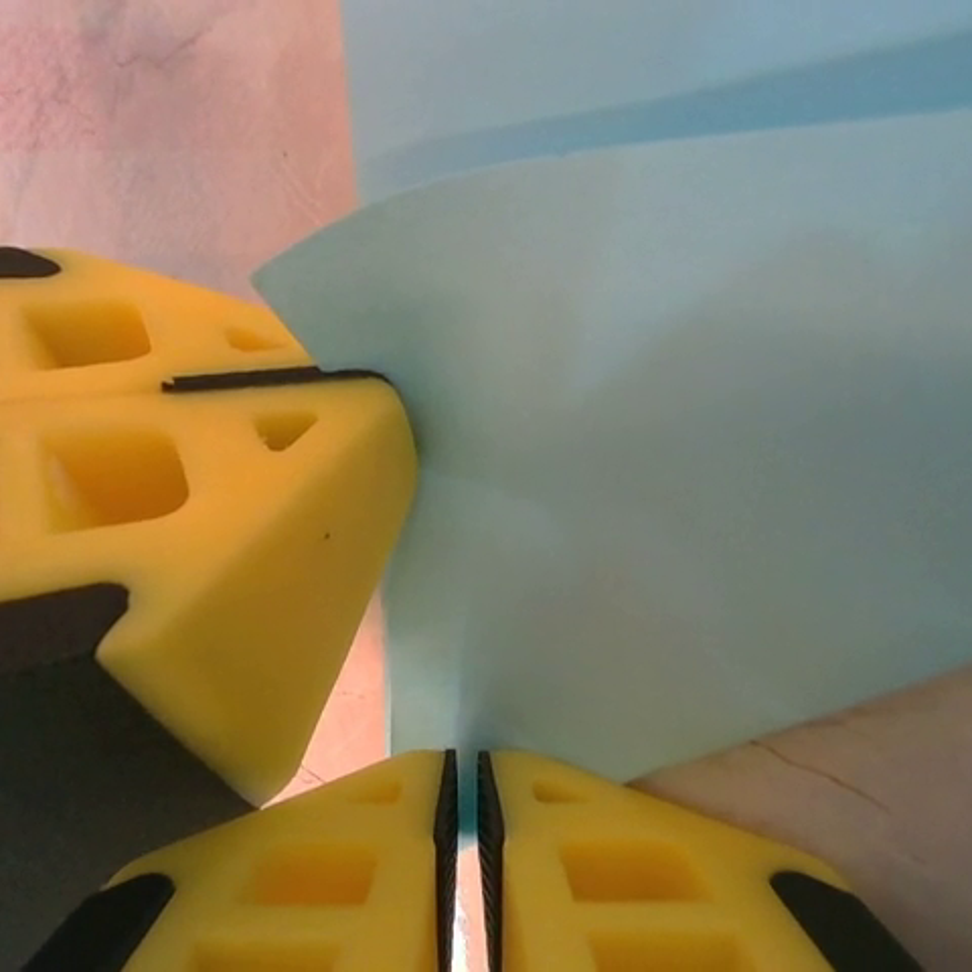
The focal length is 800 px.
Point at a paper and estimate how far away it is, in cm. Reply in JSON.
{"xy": [760, 399], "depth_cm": 5.8}
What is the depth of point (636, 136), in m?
0.060
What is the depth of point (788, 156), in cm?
5.2
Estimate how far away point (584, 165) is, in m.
0.060
